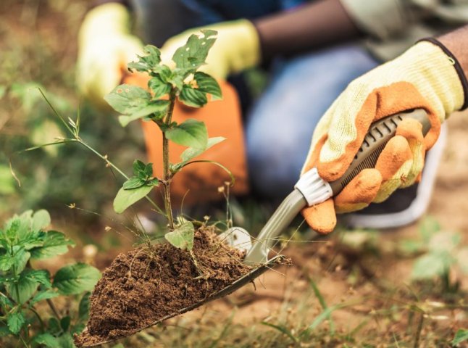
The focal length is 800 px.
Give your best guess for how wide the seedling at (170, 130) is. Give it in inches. Around 3.8 inches, I'd say.
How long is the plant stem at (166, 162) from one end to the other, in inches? About 4.7 inches, I think.
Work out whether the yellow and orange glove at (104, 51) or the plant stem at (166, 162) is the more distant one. That's the yellow and orange glove.
